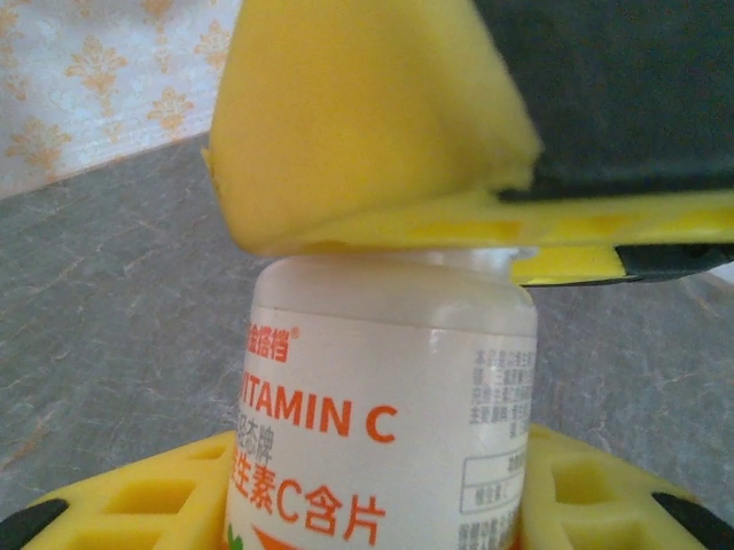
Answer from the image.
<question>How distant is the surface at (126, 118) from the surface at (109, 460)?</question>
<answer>Estimated: 37.0 centimetres.</answer>
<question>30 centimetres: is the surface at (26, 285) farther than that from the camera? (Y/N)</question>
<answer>Y</answer>
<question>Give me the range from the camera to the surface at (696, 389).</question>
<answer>It's roughly 41.0 centimetres from the lens.</answer>
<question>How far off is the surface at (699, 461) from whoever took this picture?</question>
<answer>35.5 centimetres, roughly.</answer>
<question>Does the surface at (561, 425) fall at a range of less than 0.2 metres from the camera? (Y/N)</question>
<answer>N</answer>
